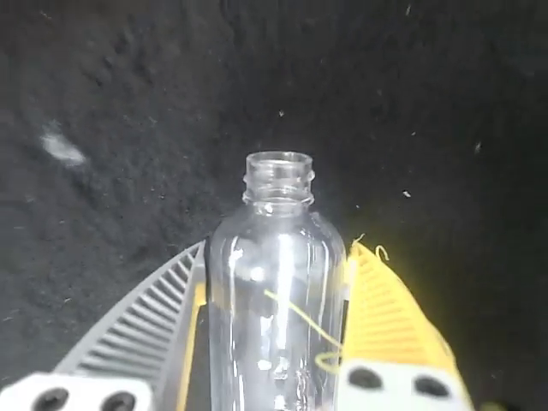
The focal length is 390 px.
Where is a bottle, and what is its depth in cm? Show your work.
Location: (276, 256)
Endpoints: (209, 281), (342, 281)
Span in pixels = 342 - 209 = 133 px
True span ≈ 4.0 cm
Distance = focal length · true span / span in pixels = 390 · 4.0 / 133 = 11.7 cm
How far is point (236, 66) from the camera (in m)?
0.133
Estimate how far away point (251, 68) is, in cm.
13.3
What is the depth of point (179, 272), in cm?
11.4
